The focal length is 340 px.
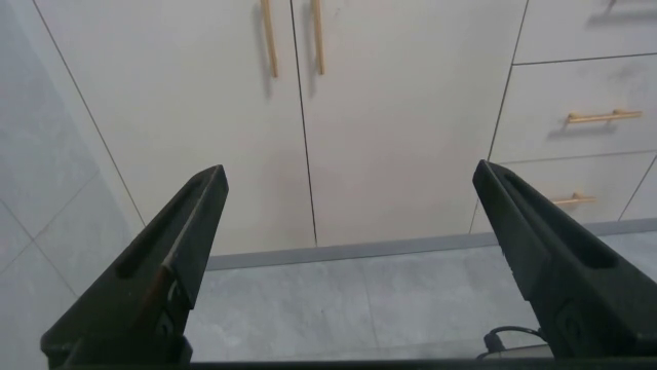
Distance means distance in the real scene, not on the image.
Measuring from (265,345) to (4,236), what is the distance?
554 mm

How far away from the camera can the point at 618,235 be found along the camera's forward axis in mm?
999

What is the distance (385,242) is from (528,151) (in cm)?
42.2

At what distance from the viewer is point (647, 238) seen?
991 millimetres

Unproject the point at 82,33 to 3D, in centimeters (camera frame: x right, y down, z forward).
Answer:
(-39.9, -25.4, 53.9)

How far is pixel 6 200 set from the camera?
1.552ft

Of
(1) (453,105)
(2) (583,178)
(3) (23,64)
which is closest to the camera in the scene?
(3) (23,64)

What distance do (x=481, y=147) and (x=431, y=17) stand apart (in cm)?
31.2

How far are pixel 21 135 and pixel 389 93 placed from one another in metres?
0.62

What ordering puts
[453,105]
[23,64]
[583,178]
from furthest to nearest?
[583,178] → [453,105] → [23,64]

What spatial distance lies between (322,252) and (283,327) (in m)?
0.23

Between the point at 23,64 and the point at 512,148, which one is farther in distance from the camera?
the point at 512,148

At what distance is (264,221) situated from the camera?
82.1 centimetres

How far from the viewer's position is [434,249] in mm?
989

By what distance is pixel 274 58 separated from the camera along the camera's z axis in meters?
0.58

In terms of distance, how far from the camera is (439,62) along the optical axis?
62.7cm

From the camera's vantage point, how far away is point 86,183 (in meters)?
0.64

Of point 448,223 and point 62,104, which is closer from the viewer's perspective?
point 62,104

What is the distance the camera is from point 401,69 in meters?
0.63

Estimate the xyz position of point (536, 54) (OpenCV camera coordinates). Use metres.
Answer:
(0.404, -0.259, 0.638)

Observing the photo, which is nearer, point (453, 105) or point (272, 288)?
point (453, 105)

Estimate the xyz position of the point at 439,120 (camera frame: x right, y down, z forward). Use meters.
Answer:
(0.236, -0.144, 0.699)

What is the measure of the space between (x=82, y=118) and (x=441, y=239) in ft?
2.99
